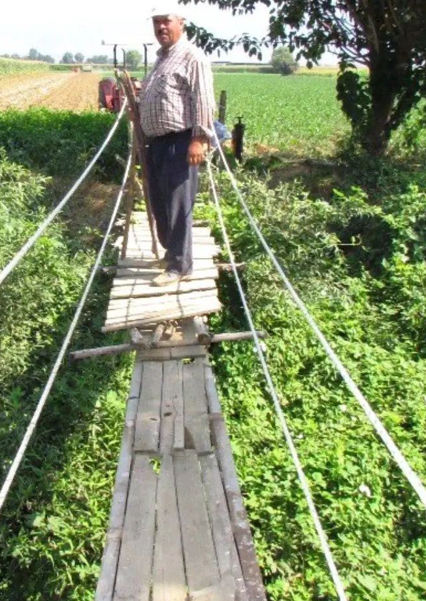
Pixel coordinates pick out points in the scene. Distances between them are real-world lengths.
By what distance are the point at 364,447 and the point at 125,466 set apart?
1.97 meters

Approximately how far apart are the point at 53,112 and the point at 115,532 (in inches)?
359

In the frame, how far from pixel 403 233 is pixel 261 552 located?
340cm

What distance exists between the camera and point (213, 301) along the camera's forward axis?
159 inches

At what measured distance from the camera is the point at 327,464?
13.4ft

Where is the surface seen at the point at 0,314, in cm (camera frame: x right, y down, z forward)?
(-140, 9, 521)

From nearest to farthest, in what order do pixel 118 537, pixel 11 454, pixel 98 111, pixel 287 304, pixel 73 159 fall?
pixel 118 537
pixel 11 454
pixel 287 304
pixel 73 159
pixel 98 111

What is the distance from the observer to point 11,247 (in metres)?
5.47

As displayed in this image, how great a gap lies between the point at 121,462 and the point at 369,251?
13.8 ft

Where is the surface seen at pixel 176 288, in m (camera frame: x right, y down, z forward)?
(-0.19, -0.06, 4.17)

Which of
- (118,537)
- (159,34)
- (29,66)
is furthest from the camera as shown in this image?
(29,66)

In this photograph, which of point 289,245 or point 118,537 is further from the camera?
point 289,245

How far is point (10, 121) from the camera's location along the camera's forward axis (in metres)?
9.05

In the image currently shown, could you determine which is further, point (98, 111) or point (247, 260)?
point (98, 111)

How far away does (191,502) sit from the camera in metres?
2.43

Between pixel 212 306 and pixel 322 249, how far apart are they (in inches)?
89.7

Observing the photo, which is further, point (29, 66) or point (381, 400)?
point (29, 66)

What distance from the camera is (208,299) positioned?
406cm

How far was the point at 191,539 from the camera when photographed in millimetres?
2238

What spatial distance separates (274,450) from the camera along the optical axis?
4.27m

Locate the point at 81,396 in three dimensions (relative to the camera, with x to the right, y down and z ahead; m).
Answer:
(-0.77, 0.56, 4.59)

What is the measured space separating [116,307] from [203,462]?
4.70 feet

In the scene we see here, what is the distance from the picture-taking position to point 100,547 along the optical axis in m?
3.77
